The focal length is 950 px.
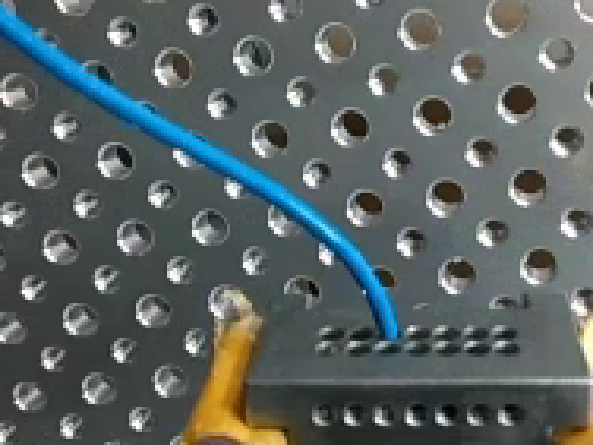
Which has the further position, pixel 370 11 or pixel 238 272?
pixel 238 272

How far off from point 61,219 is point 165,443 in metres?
0.066

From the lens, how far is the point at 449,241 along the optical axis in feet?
0.748

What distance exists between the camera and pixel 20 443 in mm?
272

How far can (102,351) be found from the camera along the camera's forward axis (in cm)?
25.8

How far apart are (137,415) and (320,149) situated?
0.300 ft

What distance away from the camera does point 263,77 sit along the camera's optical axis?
227 millimetres

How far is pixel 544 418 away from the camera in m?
0.115

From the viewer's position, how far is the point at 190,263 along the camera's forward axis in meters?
0.248

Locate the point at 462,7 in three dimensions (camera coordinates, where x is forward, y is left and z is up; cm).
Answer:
(21.2, -3.7, 4.9)

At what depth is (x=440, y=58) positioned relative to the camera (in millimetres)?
217

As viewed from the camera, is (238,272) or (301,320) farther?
(238,272)

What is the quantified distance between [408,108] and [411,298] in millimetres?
47

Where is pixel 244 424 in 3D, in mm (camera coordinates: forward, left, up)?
(122, 6, -26)

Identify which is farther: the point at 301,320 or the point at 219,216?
the point at 219,216

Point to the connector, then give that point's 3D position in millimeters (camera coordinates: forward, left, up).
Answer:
[417,367], at (118, -15, -18)

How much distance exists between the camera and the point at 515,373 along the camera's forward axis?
11.4cm

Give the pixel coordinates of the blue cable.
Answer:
[124, 108]
